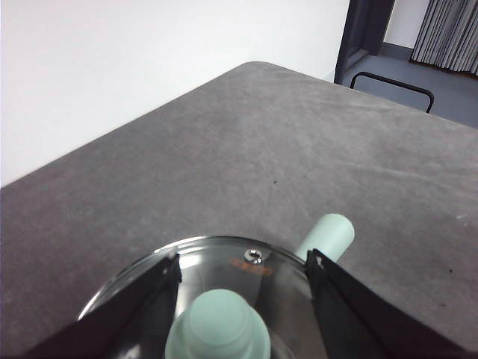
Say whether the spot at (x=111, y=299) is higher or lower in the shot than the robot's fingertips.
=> lower
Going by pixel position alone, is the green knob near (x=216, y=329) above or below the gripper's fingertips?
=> below
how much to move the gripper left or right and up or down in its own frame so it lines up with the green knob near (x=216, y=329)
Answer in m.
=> left 0.013 m, then down 0.040 m
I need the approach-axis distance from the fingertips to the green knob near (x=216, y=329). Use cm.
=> 0.9 cm
